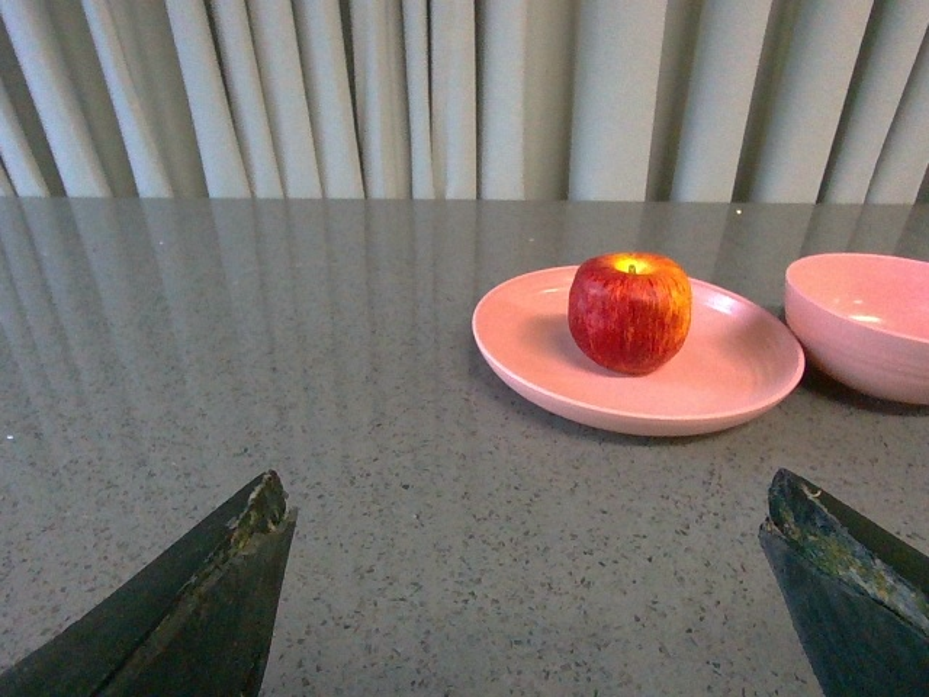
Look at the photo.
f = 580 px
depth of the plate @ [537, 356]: 36.8 cm
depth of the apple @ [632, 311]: 31.2 cm
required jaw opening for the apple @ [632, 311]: 6.8 cm
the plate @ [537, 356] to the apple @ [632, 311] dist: 7.5 cm
